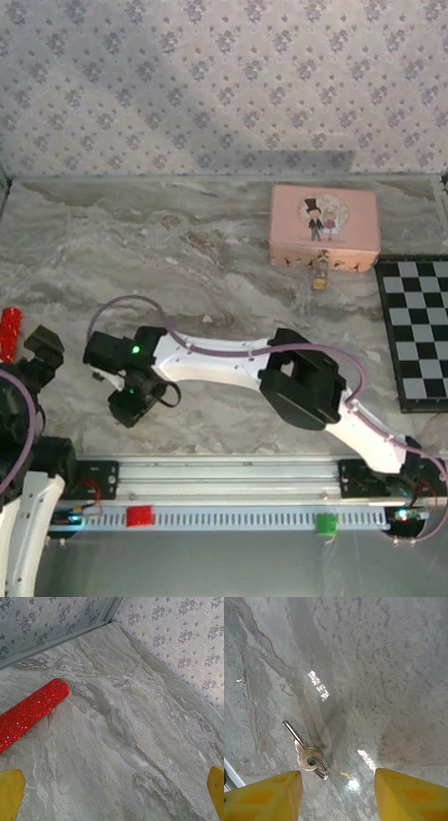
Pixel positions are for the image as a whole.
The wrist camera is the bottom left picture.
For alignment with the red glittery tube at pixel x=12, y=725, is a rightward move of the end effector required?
No
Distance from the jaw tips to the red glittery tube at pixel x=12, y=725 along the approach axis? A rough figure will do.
That'd be 0.14m.
